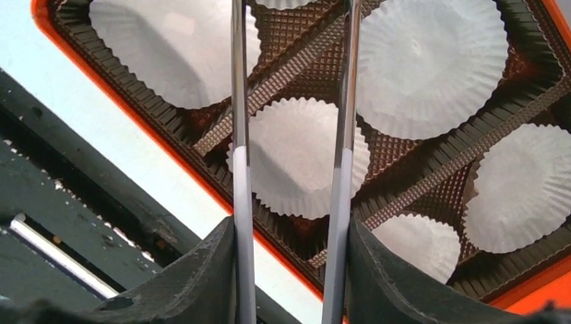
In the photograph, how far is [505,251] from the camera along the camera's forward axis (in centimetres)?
27.8

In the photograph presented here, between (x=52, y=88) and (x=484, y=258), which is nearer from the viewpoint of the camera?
(x=52, y=88)

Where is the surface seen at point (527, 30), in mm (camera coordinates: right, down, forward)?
(133, -72, 216)

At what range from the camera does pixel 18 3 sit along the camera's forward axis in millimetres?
248

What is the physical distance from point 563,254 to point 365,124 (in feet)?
0.518

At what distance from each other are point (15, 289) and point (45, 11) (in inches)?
9.31

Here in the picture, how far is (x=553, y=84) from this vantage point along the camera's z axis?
215 mm

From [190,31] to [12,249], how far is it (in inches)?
8.66

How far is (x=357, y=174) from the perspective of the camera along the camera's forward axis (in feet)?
0.866

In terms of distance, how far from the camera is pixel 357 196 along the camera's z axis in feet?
0.882

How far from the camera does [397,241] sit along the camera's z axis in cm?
29.3

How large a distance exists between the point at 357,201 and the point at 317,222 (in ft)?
0.102

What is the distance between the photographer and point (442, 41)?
244 mm

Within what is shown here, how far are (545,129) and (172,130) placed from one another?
0.233 metres

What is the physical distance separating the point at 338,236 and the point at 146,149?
0.627 feet

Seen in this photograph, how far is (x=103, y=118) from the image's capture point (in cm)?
27.4

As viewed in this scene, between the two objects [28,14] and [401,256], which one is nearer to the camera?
[28,14]

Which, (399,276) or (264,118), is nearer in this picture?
(399,276)

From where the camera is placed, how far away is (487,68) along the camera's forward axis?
0.239m

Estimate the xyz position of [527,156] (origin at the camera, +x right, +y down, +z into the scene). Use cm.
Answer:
(16.8, -0.4, 27.0)

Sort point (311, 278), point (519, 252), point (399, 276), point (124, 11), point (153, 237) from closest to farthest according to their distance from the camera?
point (399, 276) < point (124, 11) < point (311, 278) < point (519, 252) < point (153, 237)

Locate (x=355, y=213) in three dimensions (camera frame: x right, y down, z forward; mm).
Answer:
(46, 34, 259)

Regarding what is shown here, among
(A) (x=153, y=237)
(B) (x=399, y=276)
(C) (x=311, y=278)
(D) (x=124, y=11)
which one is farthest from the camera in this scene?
(A) (x=153, y=237)
